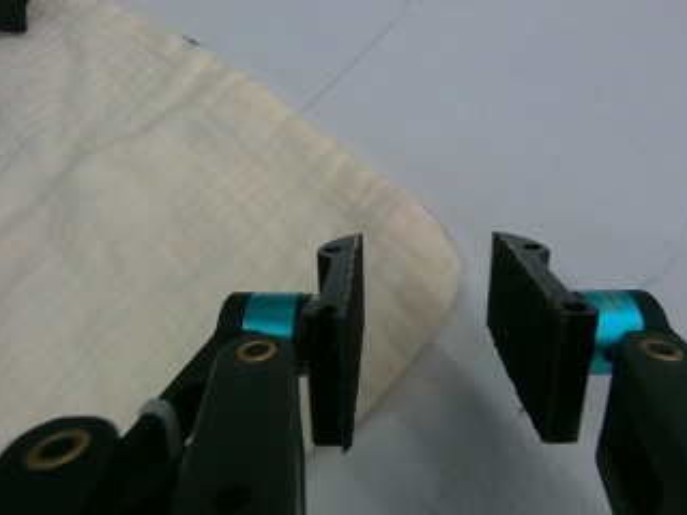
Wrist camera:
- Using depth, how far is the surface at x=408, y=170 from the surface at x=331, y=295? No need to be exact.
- ~82 mm
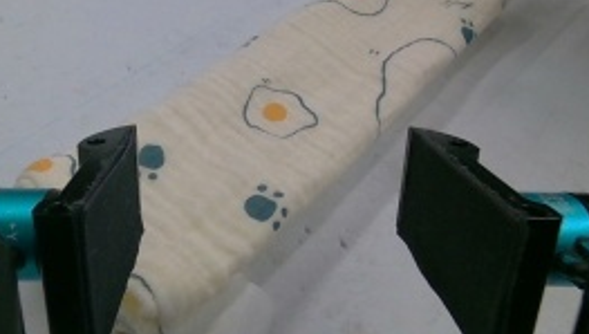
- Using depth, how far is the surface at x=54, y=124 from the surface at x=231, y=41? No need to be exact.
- ~99 mm
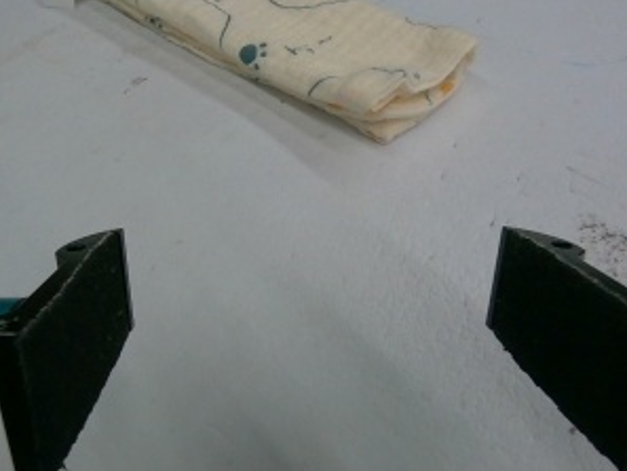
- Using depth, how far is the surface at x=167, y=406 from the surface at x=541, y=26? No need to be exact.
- ~253 mm
